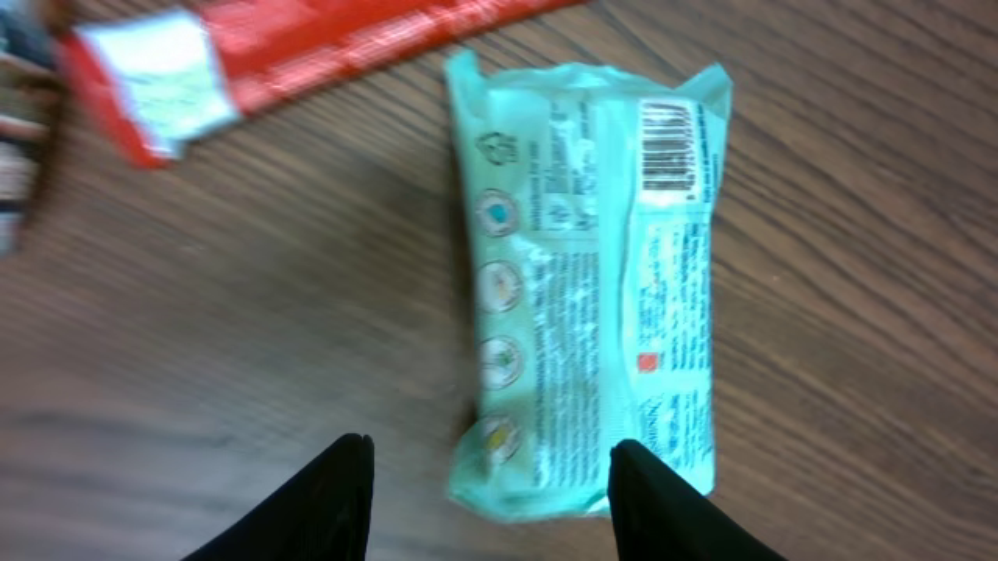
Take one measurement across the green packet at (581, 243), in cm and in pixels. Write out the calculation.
Real size ≈ 12.7 cm
Edge pixels: (569, 514), (589, 66)
Size in pixels = √((589 - 569)² + (514 - 66)²) = 448 px
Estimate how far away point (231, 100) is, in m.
0.131
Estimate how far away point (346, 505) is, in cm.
7.9
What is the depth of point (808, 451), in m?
0.173
